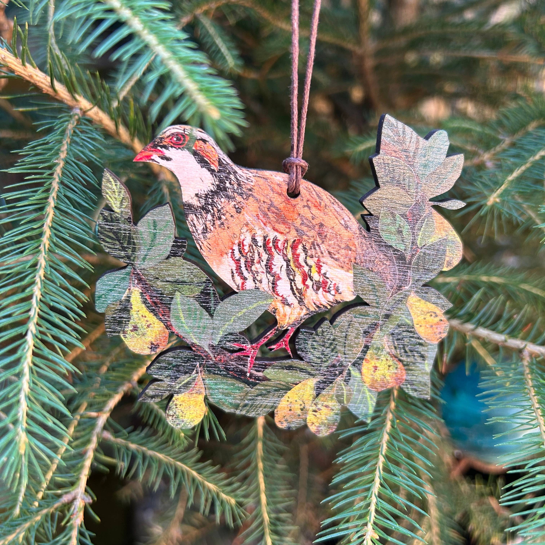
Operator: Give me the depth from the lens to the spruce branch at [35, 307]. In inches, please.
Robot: 5.4
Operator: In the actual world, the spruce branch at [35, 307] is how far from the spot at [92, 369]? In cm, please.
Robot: 5.3
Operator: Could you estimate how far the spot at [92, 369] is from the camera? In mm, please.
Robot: 184
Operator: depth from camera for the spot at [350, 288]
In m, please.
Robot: 0.166
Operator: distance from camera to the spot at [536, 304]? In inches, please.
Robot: 7.6
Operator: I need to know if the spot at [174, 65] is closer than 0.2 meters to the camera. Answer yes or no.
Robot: Yes
